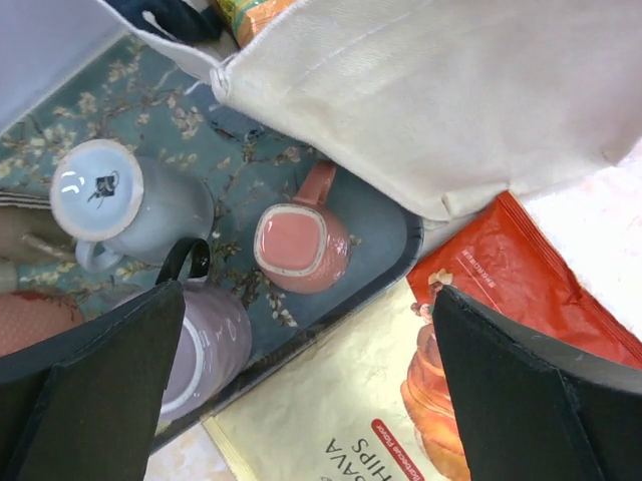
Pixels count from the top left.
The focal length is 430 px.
Along the viewing direction, how far away is the spot at pixel [534, 362]? Report lengths in centimetres. Roughly is fine. Reply in plain English.
Answer: 9 centimeters, roughly.
Along the viewing direction, how far away is the spot at pixel [421, 237]? Report lengths in centimetres. Roughly is fine. Reply in plain English.
Answer: 32 centimeters, roughly.
Along the viewing direction, how far away is the spot at pixel [537, 180]? Report lengths in centimetres. Roughly is fine. Reply in plain English.
Answer: 33 centimeters, roughly.
Along the viewing direction, how far away is the spot at pixel [128, 338]? Report lengths in centimetres. Roughly is fine. Reply in plain English.
Answer: 10 centimeters, roughly.
Along the viewing direction, how far away is the spot at pixel [16, 414]? Report lengths in centimetres. Roughly is fine. Reply in plain English.
Answer: 6 centimeters, roughly.
Along the viewing direction, how far away is the spot at pixel [441, 26]? Report lengths in centimetres. Roughly is fine. Reply in plain English.
Answer: 14 centimeters, roughly.
Does the spot at pixel [447, 416] fall at a range of less than 10 centimeters from the camera?
Answer: no
For the log: distance between the spot at pixel [537, 180] and the spot at pixel [447, 416]? Report lengths in centimetres. Roughly is fine. Reply in plain English.
Answer: Best guess: 18 centimeters.
